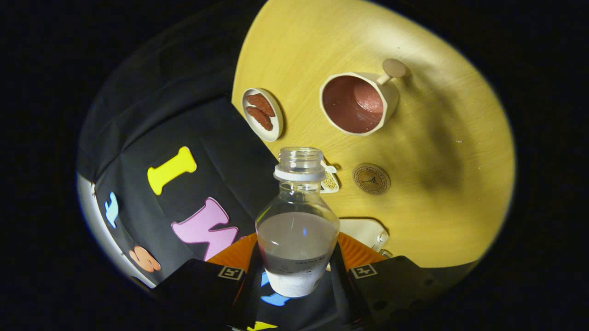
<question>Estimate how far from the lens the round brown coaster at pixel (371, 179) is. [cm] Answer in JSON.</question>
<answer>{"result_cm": 33.9}</answer>
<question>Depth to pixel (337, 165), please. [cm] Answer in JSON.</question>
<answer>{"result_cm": 40.4}</answer>
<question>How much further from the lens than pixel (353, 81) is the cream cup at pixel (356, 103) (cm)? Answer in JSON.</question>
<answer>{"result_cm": 3.4}</answer>
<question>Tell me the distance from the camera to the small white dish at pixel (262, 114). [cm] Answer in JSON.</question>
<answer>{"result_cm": 44.8}</answer>
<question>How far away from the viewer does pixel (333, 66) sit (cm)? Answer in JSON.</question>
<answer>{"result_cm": 21.2}</answer>
